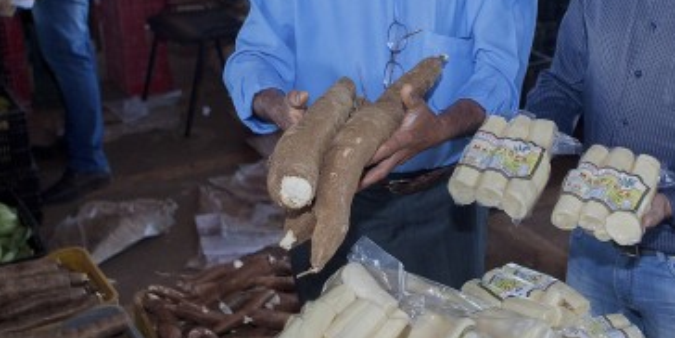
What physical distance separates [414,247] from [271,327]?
43.1 inches

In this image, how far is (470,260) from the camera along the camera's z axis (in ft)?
11.2

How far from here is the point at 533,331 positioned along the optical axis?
5.83 feet

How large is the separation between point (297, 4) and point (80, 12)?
3467mm

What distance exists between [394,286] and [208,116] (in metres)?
5.69

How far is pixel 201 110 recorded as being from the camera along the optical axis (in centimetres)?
769

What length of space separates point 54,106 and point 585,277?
570 cm

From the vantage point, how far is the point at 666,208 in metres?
2.34

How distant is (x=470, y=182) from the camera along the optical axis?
92.4 inches

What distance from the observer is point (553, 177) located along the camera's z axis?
6.28 meters

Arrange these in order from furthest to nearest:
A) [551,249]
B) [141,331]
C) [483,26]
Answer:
[551,249], [141,331], [483,26]

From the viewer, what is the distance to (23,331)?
3.71m

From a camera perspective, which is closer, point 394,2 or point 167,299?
point 394,2

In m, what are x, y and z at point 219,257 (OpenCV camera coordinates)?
(-0.63, 0.47, 5.42)

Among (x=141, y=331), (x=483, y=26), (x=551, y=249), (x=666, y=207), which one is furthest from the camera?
(x=551, y=249)

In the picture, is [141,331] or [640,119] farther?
[141,331]

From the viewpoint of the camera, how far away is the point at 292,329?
189 centimetres

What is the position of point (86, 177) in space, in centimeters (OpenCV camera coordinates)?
(-158, 5, 639)

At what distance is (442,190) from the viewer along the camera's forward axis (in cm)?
323

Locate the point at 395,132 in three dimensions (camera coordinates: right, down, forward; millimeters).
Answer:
(151, -93, 2498)

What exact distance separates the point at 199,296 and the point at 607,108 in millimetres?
2186

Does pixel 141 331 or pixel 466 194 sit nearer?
pixel 466 194

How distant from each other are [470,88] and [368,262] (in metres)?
0.94
